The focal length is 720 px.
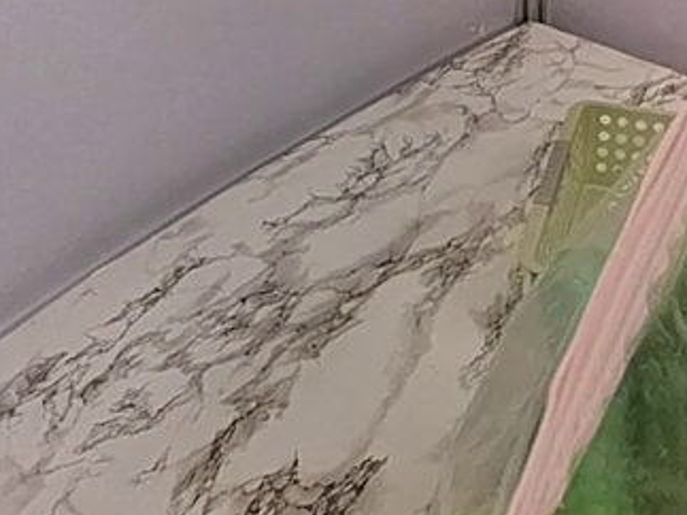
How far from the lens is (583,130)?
22.11 inches

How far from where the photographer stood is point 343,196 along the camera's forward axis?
64.2 cm

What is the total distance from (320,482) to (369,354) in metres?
0.105

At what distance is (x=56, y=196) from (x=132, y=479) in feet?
0.856

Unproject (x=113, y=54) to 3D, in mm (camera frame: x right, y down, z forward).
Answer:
(-196, -167, 570)

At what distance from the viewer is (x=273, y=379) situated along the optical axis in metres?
0.499

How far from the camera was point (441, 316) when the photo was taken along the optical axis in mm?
519

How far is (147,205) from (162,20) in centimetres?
16.9

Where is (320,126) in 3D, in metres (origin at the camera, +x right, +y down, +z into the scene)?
(-0.025, -0.135, 0.738)

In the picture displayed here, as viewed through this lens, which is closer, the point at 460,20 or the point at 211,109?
the point at 211,109

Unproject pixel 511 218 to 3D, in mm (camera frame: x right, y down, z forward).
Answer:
(140, -33, 586)

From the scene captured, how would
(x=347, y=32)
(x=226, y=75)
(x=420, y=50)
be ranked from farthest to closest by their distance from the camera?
(x=420, y=50)
(x=347, y=32)
(x=226, y=75)

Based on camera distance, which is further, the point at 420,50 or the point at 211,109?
the point at 420,50

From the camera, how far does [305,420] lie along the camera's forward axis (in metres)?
0.470

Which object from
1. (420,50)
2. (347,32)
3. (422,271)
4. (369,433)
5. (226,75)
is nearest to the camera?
(369,433)

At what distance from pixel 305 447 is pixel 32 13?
383 mm

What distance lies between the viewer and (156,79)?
1.985 ft

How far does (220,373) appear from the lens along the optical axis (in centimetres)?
51.2

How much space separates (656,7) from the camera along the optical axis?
74.3 centimetres

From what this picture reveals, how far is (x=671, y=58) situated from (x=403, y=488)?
61.6cm

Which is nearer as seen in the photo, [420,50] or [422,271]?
[422,271]

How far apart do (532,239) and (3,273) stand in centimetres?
44.0

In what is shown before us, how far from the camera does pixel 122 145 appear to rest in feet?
2.010
